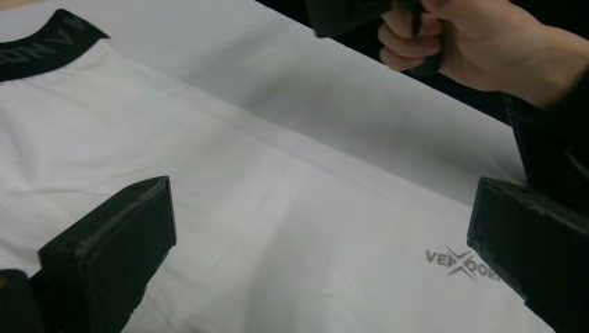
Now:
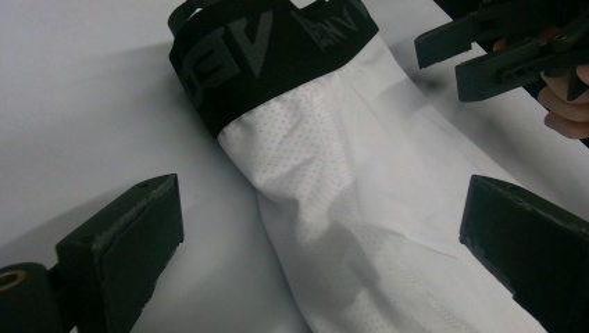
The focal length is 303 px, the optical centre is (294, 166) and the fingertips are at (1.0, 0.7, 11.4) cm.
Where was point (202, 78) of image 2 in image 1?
out of view
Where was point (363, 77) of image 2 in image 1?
[77, 78]
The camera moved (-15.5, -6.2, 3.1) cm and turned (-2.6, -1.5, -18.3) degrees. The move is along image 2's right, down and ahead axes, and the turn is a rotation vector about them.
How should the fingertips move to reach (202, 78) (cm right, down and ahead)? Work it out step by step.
Match in image 1: out of view, so can't triangulate
Depth: about 10.0 cm
Right of the camera = (x - centre x) * depth / focal length = (202 - 294) * 10.0 / 303 = -3.0 cm
Down from the camera = (y - centre y) * depth / focal length = (78 - 166) * 10.0 / 303 = -2.9 cm
From the fingertips = (right, down, depth) - fingertips = (-3.0, -2.9, 10.0) - (1.0, 0.7, 11.4) = (-4.0, -3.6, -1.4) cm
Would the fingertips close on that exact spot? no
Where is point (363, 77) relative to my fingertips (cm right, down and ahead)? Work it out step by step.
Match in image 1: (77, 78)
Lens distortion: small
Without the rotation = (77, 78) rotated by (2.6, 1.5, 18.3) degrees = (125, 2)
Disparity in x = 125 - 363 = -238 px
Pixels from centre = 125 - 294 = -169 px
Depth = (focal length * move right - pixels from centre * move ahead) / disparity = (303 * (-15.5) - (-169) * 3.1) / (-238) = (-4696.5 - (-523.9)) / (-238) = -4172.6 / (-238) = 17.5 cm
Right of the camera = (x - centre x) * depth / focal length = (363 - 294) * 17.5 / 303 = 4.0 cm
Down from the camera = (y - centre y) * depth / focal length = (77 - 166) * 17.5 / 303 = -5.1 cm
From the fingertips = (right, down, depth) - fingertips = (4.0, -5.1, 17.5) - (1.0, 0.7, 11.4) = (3.0, -5.8, 6.1) cm
Would the fingertips close on that exact spot? no
